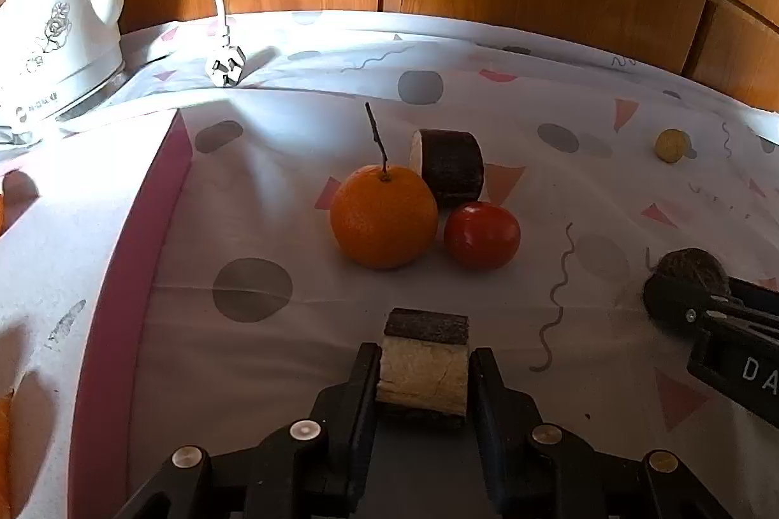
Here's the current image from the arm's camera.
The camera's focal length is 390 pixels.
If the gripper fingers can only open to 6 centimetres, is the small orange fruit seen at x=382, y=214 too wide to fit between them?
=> no
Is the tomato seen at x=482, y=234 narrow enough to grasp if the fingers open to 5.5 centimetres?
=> yes
